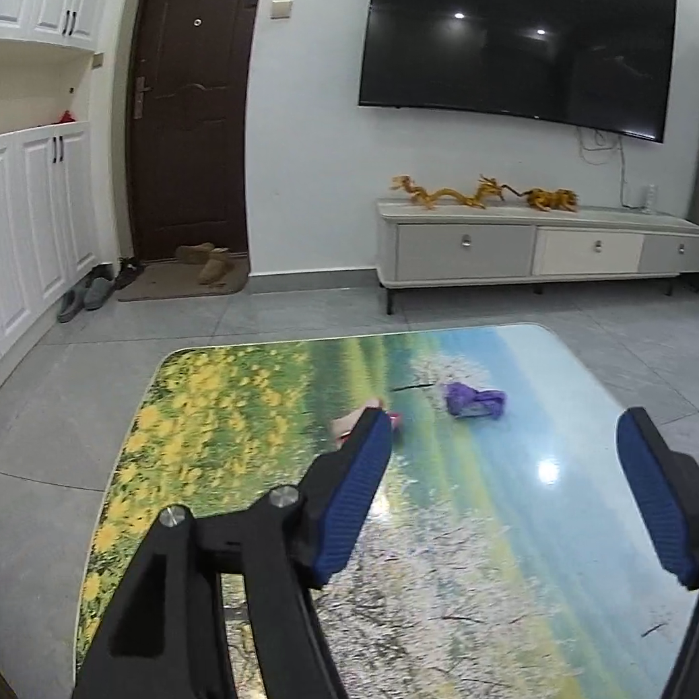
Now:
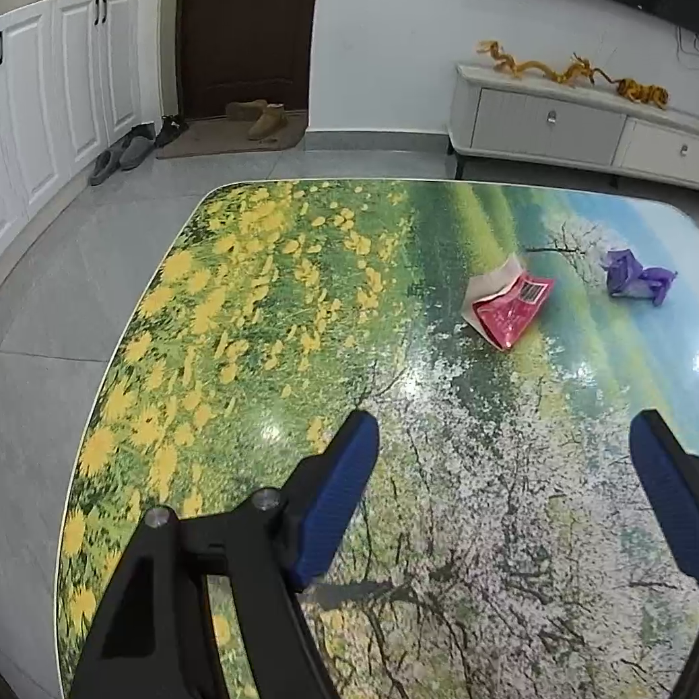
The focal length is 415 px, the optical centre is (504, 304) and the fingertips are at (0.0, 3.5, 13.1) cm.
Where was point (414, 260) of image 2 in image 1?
[309, 407]
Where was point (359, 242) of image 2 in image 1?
[272, 396]
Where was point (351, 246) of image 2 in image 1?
[266, 400]
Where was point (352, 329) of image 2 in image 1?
[266, 459]
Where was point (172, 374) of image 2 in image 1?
[153, 490]
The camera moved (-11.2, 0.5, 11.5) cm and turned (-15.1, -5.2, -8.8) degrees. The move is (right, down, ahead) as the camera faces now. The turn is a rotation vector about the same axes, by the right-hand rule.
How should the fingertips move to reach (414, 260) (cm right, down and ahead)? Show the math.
Match in image 1: (309, 407)
Lens distortion: too large to triangulate
Estimated depth ≈ 32.8 cm
Right of the camera ≈ -7.3 cm
Down from the camera ≈ -3.5 cm
From the fingertips = (right, down, depth) - fingertips = (-7.3, -3.5, 32.8) - (0.0, 3.5, 13.1) = (-7.3, -7.0, 19.7) cm
Between the fingers? no
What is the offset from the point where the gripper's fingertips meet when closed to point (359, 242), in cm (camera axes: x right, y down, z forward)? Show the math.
Match in image 1: (272, 396)
Lens distortion: too large to triangulate
Estimated depth ≈ 33.2 cm
Right of the camera ≈ -12.2 cm
Down from the camera ≈ -5.2 cm
From the fingertips = (right, down, depth) - fingertips = (-12.2, -5.2, 33.2) - (0.0, 3.5, 13.1) = (-12.2, -8.7, 20.1) cm
Between the fingers? no
